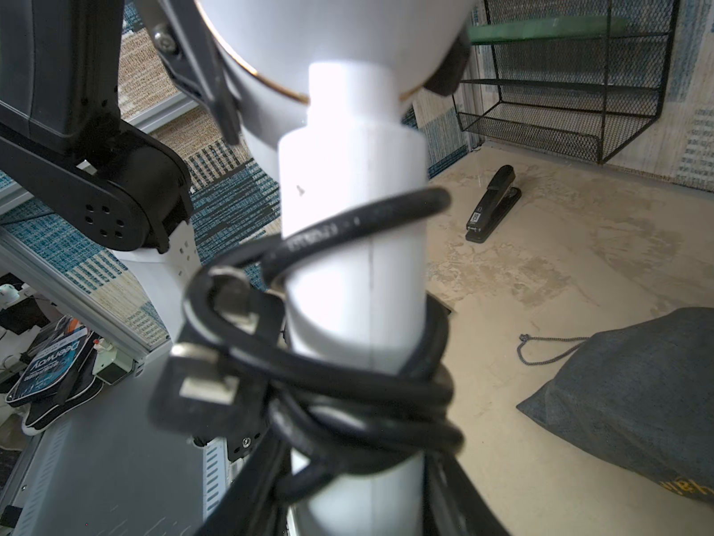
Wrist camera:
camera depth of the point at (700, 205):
18 inches
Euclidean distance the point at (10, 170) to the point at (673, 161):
33 inches
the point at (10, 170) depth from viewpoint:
9 inches
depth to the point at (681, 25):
17 inches
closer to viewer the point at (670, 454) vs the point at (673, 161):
The point at (670, 454)
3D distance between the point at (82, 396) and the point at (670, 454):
38 inches
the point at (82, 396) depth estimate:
26 inches
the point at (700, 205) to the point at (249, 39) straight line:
26 inches
